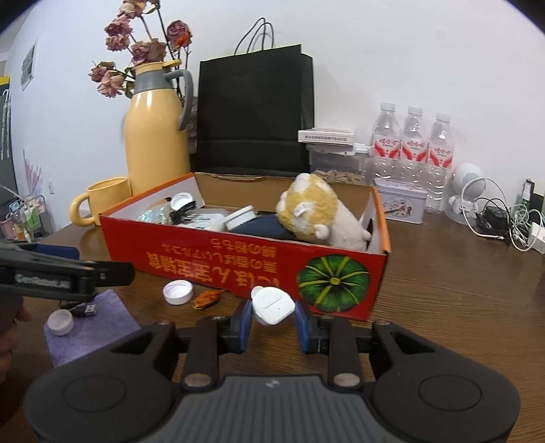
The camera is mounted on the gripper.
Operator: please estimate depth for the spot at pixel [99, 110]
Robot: about 74.0 cm
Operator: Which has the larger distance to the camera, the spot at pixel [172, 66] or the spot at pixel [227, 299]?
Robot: the spot at pixel [172, 66]
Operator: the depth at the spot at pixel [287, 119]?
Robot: about 44.6 cm
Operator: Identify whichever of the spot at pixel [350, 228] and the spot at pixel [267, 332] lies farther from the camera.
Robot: the spot at pixel [350, 228]
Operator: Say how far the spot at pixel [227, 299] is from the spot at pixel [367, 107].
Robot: about 50.3 cm
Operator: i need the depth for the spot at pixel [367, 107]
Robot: about 48.0 cm
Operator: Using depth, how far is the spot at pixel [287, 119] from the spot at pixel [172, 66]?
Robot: about 26.3 cm
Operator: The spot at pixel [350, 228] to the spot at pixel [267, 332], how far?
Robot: about 15.7 cm
